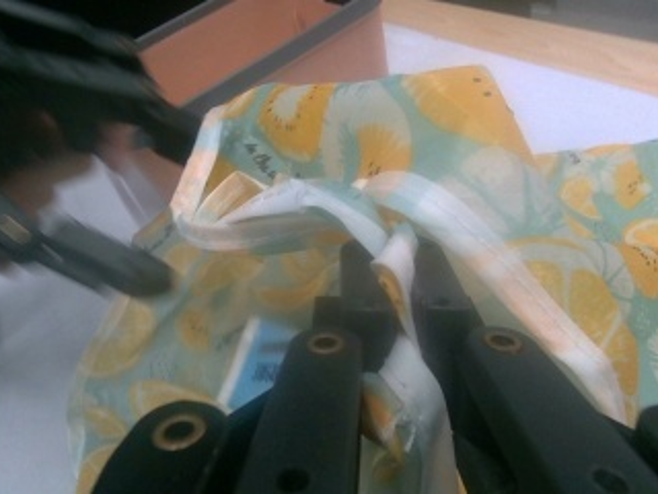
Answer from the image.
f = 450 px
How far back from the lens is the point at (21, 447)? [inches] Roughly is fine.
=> The point at (21, 447) sits about 11 inches away.
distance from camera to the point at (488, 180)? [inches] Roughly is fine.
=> Somewhere near 6 inches.
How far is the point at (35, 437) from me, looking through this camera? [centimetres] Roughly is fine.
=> It's roughly 28 centimetres from the lens.
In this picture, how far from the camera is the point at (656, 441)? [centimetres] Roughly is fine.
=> Depth: 5 centimetres.
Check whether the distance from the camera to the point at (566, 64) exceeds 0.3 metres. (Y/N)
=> Y
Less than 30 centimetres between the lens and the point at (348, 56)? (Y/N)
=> N
